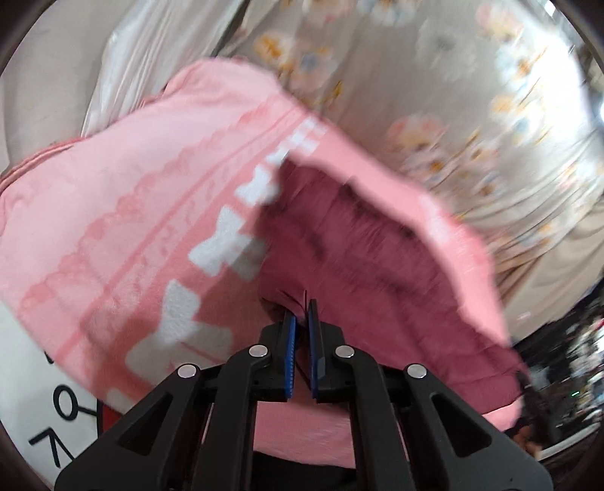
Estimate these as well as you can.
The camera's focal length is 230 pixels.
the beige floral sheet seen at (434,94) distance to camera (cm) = 54.7
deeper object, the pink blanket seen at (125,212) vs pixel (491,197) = pixel (491,197)
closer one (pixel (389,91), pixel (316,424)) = pixel (316,424)
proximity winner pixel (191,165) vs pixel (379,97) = pixel (191,165)
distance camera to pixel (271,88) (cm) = 62.6
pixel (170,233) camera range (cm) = 27.7
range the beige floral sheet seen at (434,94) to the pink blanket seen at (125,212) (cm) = 86.2
